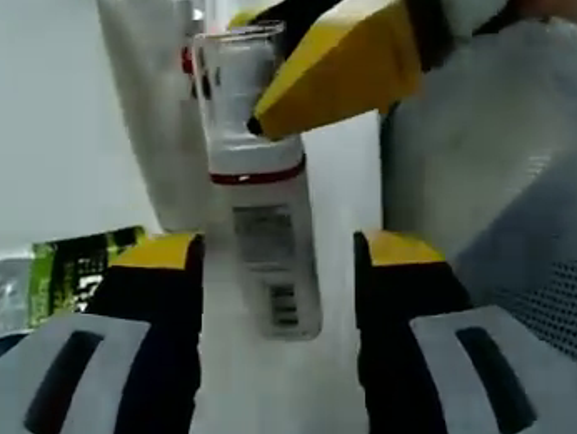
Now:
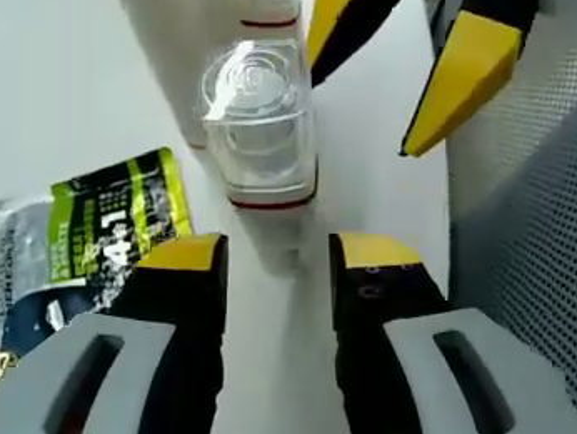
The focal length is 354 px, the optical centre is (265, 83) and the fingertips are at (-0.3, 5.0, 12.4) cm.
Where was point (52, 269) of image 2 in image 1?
[32, 317]
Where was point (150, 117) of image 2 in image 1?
[126, 197]
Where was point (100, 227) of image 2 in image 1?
[79, 287]
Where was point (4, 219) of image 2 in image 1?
out of view
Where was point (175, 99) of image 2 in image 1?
[150, 179]
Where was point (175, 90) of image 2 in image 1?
[151, 171]
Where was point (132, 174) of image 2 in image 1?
[109, 245]
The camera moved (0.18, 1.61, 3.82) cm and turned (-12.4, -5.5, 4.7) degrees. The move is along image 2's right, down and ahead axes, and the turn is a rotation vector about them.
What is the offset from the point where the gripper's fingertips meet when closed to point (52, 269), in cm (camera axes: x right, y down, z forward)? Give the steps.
Same point in image 1: (32, 317)
Lens distortion: too large to triangulate
Depth ≈ 16.1 cm
Right of the camera ≈ -12.7 cm
Down from the camera ≈ 11.1 cm
From the fingertips = (right, down, depth) - fingertips = (-12.7, 11.1, 16.1) - (-0.3, 5.0, 12.4) = (-12.4, 6.1, 3.7) cm
Between the fingers? no
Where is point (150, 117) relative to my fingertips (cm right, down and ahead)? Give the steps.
Same point in image 1: (126, 197)
Lens distortion: too large to triangulate
Depth ≈ 24.6 cm
Right of the camera ≈ -8.3 cm
Down from the camera ≈ 2.5 cm
From the fingertips = (right, down, depth) - fingertips = (-8.3, 2.5, 24.6) - (-0.3, 5.0, 12.4) = (-8.0, -2.5, 12.2) cm
Between the fingers? no
